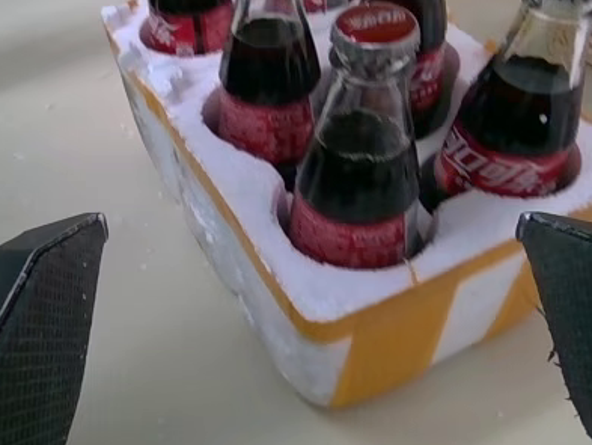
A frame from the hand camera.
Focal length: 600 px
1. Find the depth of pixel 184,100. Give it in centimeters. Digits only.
29.1
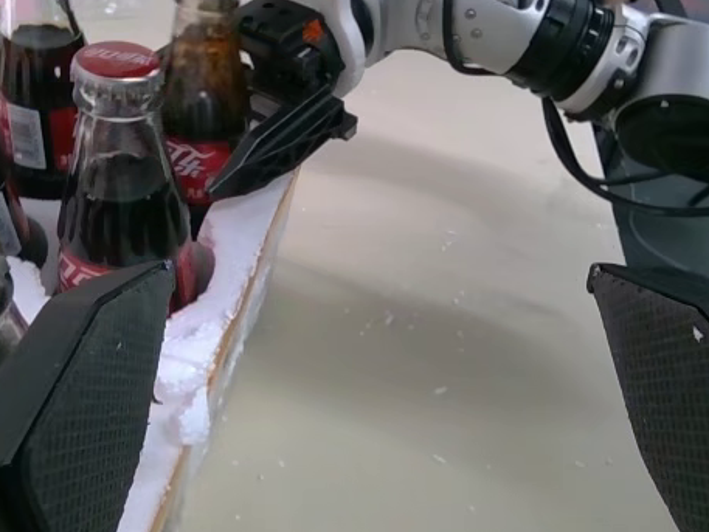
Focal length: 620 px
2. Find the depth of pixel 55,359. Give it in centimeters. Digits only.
6.5
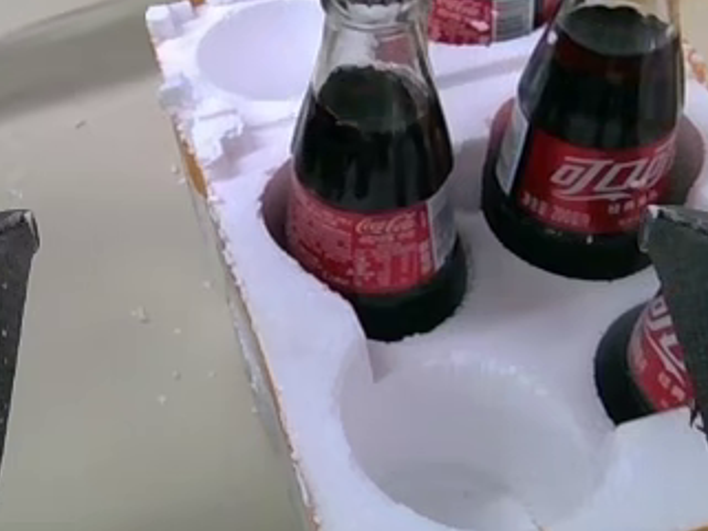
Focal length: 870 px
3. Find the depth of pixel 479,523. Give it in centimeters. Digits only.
23.2
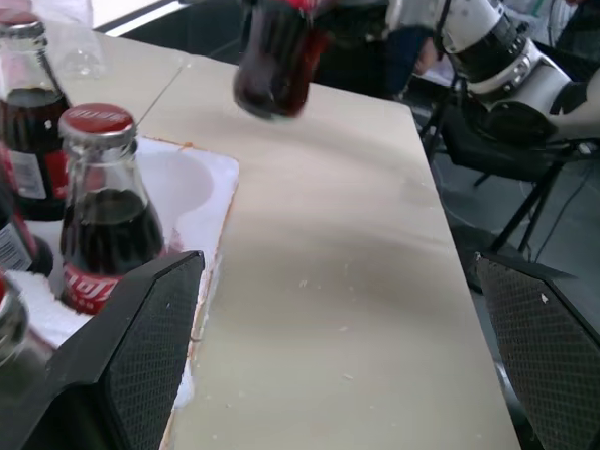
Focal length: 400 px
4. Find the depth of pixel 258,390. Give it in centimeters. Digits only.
27.9
